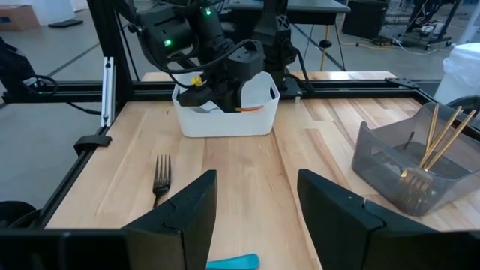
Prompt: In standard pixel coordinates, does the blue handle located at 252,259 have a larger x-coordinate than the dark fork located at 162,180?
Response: Yes.

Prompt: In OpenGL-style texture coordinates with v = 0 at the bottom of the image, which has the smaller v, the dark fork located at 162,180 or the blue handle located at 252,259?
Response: The blue handle.

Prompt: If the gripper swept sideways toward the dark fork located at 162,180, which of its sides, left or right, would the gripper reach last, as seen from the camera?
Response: Left.

